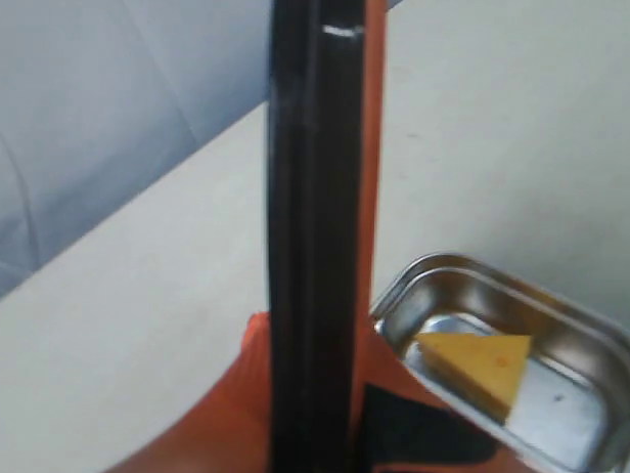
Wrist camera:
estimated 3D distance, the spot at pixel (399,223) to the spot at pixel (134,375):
250 millimeters
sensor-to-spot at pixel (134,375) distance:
399 millimeters
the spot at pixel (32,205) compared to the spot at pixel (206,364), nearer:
the spot at pixel (206,364)
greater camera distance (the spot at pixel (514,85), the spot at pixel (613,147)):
the spot at pixel (514,85)
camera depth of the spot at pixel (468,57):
581 millimeters
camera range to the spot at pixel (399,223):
443 millimeters
